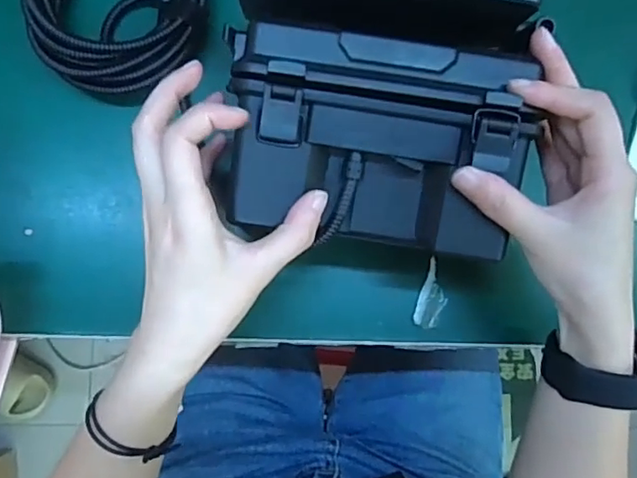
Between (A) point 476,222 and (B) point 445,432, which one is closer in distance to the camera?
(A) point 476,222

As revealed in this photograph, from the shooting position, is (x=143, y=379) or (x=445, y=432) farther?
(x=445, y=432)

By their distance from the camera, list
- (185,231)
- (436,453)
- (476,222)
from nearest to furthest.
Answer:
(185,231), (476,222), (436,453)

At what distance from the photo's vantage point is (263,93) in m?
0.297

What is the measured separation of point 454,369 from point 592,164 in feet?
1.124

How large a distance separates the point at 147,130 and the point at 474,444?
42.4 cm

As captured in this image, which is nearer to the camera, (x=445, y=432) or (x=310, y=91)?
(x=310, y=91)

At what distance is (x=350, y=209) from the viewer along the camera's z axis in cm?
32.9

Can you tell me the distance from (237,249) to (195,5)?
0.190 m

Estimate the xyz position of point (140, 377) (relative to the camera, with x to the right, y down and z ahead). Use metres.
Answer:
(-0.098, 0.076, 0.313)

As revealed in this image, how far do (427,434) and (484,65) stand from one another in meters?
0.363

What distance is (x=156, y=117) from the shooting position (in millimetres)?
305

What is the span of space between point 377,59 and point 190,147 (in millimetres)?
112

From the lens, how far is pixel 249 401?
537mm

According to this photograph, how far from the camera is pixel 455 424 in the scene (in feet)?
1.806

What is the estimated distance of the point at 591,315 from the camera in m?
0.319

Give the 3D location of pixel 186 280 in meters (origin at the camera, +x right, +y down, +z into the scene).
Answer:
(-0.068, 0.021, 0.292)

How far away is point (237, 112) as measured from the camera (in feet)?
0.993

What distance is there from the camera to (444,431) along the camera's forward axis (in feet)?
1.788

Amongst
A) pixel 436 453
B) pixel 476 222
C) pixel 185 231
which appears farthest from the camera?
pixel 436 453

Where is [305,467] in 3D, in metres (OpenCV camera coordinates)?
(-0.011, 0.199, 0.499)

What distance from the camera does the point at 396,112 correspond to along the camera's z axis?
316 mm

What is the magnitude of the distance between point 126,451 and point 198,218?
0.477 ft
